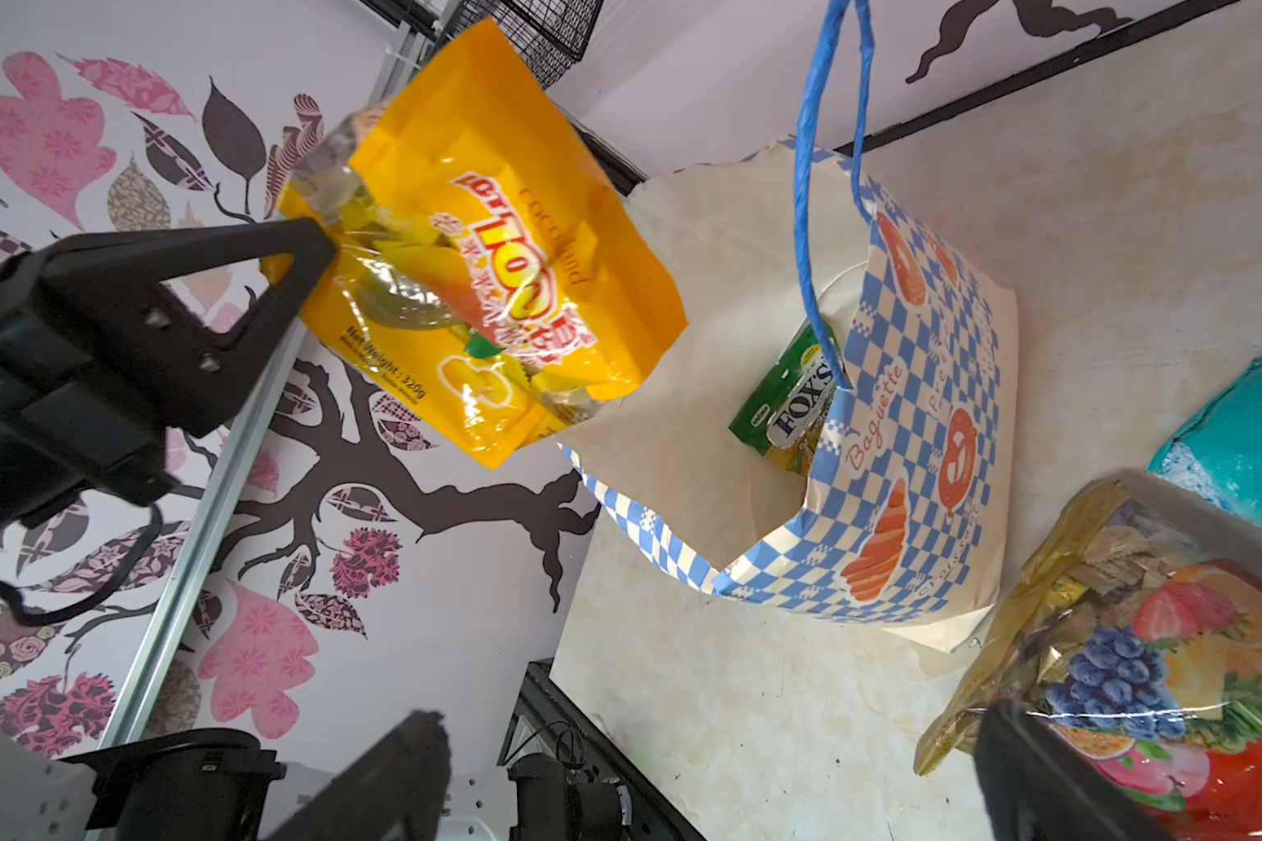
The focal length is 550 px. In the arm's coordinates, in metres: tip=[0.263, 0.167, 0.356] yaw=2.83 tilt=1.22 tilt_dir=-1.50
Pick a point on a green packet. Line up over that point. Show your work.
Green packet: pixel (778, 423)
Spot straight below the gripper: (1181, 799)
Gap right in the image ≈ -0.194 m
Gap up in the image ≈ 0.287 m
Image right, in the arm's axes = (cos(yaw), sin(yaw)) = (cos(2.83), sin(2.83)) = (-0.952, 0.307)
Image up, in the arm's axes = (-sin(yaw), cos(yaw)) = (-0.307, -0.952)
Move = gap right × image right + gap up × image up = -0.194 × (-0.952, 0.307) + 0.287 × (-0.307, -0.952) = (0.097, -0.333) m
Goal = tip + move = (0.263, 0.167) + (0.097, -0.333) = (0.360, -0.166) m
Distance to move = √(0.097² + (-0.333)²) = 0.347 m
Lined up to begin with (within 0.02 m)? 0.347 ≥ 0.02, so no
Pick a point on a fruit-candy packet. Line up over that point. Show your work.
Fruit-candy packet: pixel (496, 297)
Spot straight below the gripper: (1181, 799)
Gap right in the image ≈ -0.102 m
Gap up in the image ≈ 0.158 m
Image right, in the arm's axes = (cos(yaw), sin(yaw)) = (cos(2.83), sin(2.83)) = (-0.952, 0.307)
Image up, in the arm's axes = (-sin(yaw), cos(yaw)) = (-0.307, -0.952)
Move = gap right × image right + gap up × image up = -0.102 × (-0.952, 0.307) + 0.158 × (-0.307, -0.952) = (0.049, -0.182) m
Goal = tip + move = (0.263, 0.167) + (0.049, -0.182) = (0.312, -0.015) m
Distance to move = √(0.049² + (-0.182)²) = 0.188 m
Lined up to begin with (within 0.02 m)? 0.188 ≥ 0.02, so no
